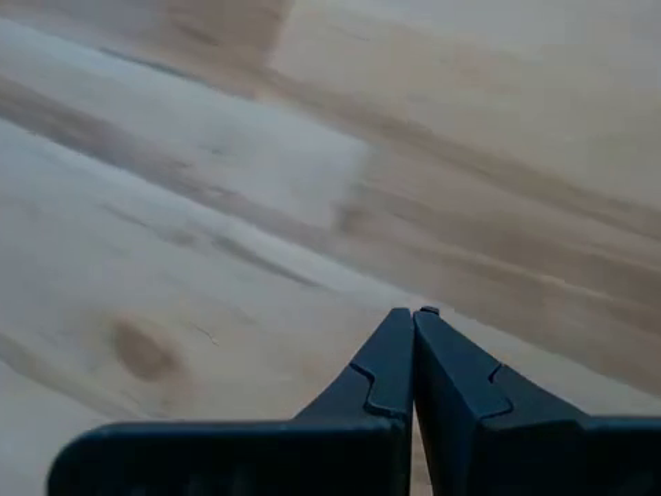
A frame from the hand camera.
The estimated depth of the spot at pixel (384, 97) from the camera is 16 centimeters.
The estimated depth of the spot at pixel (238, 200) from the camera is 18 centimeters.
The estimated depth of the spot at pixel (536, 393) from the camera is 6 centimeters.
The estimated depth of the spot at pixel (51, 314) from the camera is 20 centimeters.
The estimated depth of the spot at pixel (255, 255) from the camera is 17 centimeters.
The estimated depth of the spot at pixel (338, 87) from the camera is 17 centimeters.
